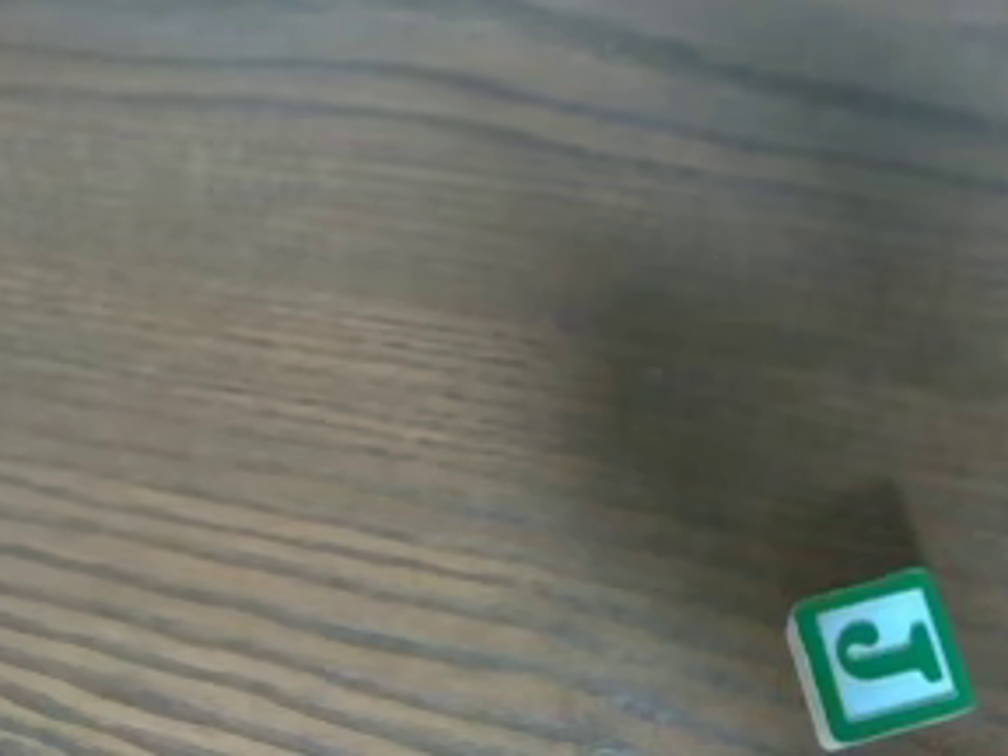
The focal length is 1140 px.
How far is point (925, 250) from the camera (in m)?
0.289
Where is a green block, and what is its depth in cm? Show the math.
Location: (873, 631)
Edges: (804, 680), (955, 636)
Span in pixels = √((955 − 804)² + (680 − 636)²) = 157 px
Actual span ≈ 3.2 cm
Distance from the camera = focal length × actual span ÷ span in pixels = 1140 × 3.2 ÷ 157 = 23.2 cm
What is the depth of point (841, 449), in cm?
27.7
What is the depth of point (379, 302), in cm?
30.7
